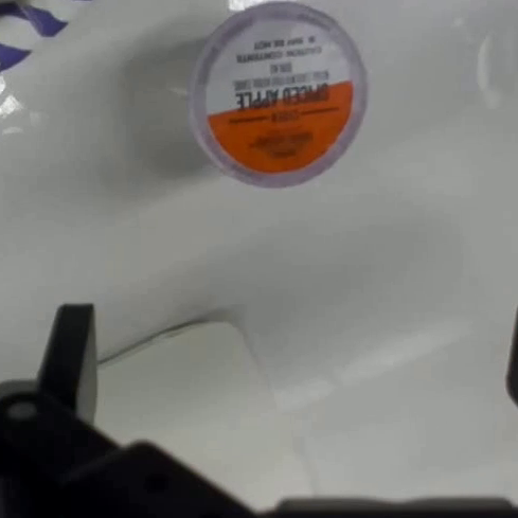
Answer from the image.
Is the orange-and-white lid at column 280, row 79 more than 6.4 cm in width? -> nope
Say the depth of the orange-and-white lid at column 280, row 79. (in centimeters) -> Somewhere near 20.9 cm.
